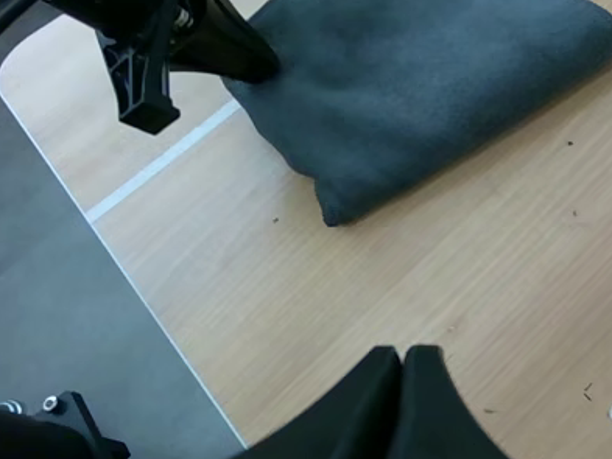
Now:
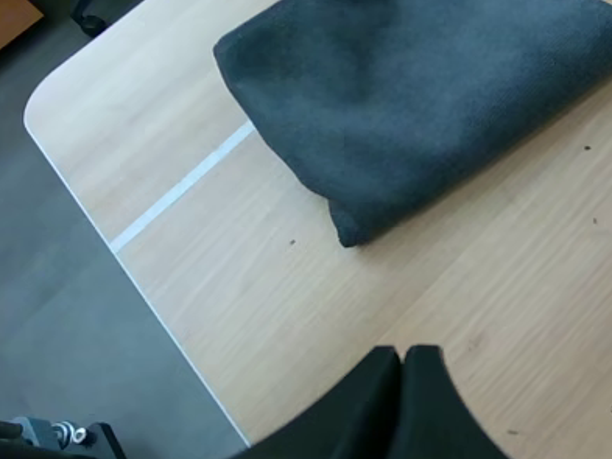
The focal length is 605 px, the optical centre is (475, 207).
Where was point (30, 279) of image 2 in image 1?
out of view
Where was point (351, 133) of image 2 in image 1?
[341, 115]
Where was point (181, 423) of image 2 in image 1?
[135, 407]
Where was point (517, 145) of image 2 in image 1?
[502, 137]
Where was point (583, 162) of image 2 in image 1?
[565, 157]
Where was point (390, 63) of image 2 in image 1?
[381, 49]
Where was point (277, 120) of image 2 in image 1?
[268, 98]
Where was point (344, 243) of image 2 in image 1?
[328, 222]
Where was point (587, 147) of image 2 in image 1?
[570, 142]
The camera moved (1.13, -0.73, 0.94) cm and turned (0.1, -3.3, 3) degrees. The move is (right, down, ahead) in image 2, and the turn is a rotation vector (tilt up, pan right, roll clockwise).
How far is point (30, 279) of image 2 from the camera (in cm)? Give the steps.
Match in image 1: out of view, so can't triangulate
Estimated depth: about 134.1 cm
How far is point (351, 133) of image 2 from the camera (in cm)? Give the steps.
Match in image 1: (341, 115)
Lens distortion: small
Corrected for the turn = (341, 115) rotated by (-0.1, 3.3, -3) degrees = (373, 123)
Parallax in x = 373 - 351 = 22 px
Pixels from centre = 373 - 475 = -102 px
Depth = (focal length * move right - pixels from centre * move ahead) / parallax = (605 * 1.13 - (-102) * 0.94) / 22 = (683.65 - (-95.88)) / 22 = 779.53 / 22 = 35.4 cm
